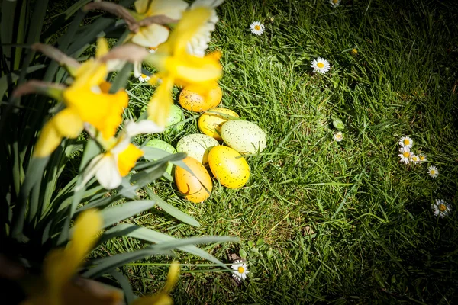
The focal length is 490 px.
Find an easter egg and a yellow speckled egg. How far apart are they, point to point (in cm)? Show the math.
Easter egg: at (243, 136), depth: about 70.4 cm
Yellow speckled egg: at (193, 181), depth: about 65.9 cm
Difference in the image plane: about 9.3 cm
Depth difference = 70.4 - 65.9 = 4.5 cm
Total distance = sqrt(difference in the image plane^2 + depth difference^2) = sqrt(9.3^2 + 4.5^2) = 10.3 cm
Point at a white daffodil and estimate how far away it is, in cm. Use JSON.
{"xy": [118, 155], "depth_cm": 37.2}
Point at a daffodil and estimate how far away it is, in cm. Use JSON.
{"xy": [181, 65], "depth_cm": 32.5}
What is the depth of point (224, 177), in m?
0.68
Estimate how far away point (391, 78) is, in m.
0.88
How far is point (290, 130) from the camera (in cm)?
80.0
